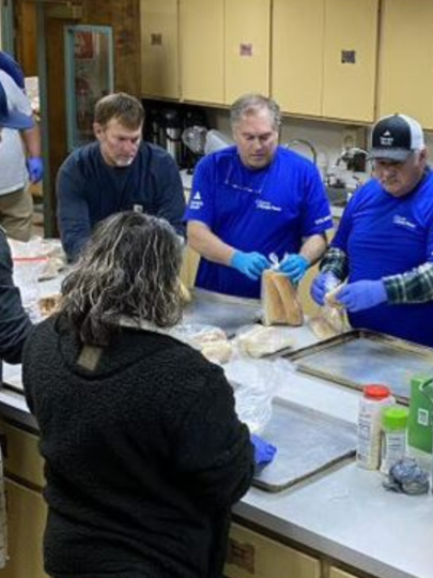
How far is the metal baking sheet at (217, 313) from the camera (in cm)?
336.1
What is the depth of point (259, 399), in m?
2.562
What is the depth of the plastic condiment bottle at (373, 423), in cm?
219.3
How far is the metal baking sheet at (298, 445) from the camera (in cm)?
234.2
